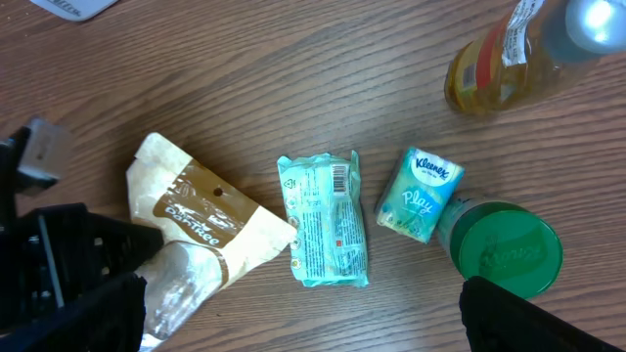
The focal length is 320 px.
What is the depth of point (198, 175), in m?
0.29
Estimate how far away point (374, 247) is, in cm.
31.3
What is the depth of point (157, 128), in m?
0.34
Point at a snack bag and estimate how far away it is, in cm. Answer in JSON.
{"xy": [225, 235], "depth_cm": 29.2}
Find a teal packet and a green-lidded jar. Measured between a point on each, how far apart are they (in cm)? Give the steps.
Teal packet: at (320, 177), depth ≈ 29.3 cm
Green-lidded jar: at (501, 243), depth ≈ 21.4 cm
Difference in the image plane ≈ 12.8 cm
Depth difference = 29.3 - 21.4 = 7.9 cm
Distance = √(difference in the image plane² + depth difference²) = √(12.8² + 7.9²) = 15.0 cm
